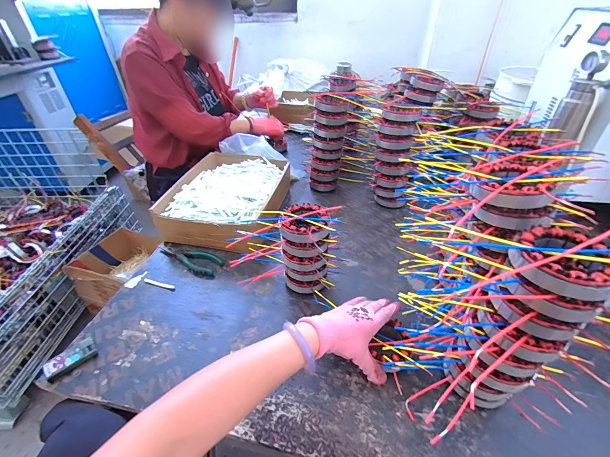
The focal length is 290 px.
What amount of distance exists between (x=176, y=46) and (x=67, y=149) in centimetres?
68.5

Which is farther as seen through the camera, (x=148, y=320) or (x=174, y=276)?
(x=174, y=276)

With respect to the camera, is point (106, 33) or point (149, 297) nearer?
point (149, 297)

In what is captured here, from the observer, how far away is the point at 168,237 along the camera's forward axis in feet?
2.205

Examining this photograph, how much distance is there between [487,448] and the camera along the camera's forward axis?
0.373m

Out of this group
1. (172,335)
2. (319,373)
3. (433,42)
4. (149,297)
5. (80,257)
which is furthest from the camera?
(433,42)

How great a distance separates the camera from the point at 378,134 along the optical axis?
72.3 centimetres

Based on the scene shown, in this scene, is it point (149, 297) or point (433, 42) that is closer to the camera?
point (149, 297)

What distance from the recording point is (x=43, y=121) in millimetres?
1539

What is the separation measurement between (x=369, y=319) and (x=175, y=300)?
0.365 m

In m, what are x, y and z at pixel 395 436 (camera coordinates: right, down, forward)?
(0.119, 0.274, 0.384)

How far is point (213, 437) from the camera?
0.290 m

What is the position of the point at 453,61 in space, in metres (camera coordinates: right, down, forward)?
(0.663, -0.748, 1.307)

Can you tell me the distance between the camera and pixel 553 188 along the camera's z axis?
0.327 m

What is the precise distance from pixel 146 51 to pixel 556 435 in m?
1.169

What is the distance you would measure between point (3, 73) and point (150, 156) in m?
0.939

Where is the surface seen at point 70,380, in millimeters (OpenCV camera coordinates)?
(-357, 232, 445)

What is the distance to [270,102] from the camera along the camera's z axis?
3.314 feet

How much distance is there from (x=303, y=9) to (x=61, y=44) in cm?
126.7

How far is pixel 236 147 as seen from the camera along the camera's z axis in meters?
0.861

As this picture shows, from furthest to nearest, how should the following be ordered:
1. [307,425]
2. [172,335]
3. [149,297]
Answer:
[149,297] > [172,335] > [307,425]

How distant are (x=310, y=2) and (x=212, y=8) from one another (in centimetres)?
102.7

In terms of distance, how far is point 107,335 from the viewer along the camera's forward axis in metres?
0.500
